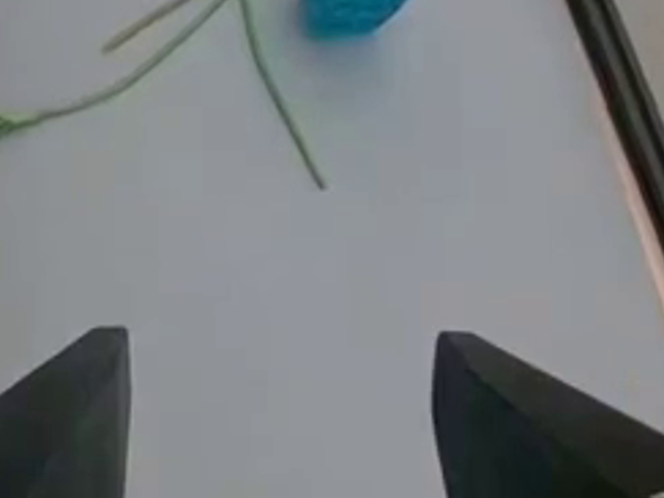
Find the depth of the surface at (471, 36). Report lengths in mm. 594
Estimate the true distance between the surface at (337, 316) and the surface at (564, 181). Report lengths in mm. 168
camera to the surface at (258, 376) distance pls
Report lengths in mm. 504
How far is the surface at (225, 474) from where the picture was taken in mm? 484
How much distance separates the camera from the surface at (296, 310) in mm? 519
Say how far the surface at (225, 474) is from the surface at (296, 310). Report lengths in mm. 101
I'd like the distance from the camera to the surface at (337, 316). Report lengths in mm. 522
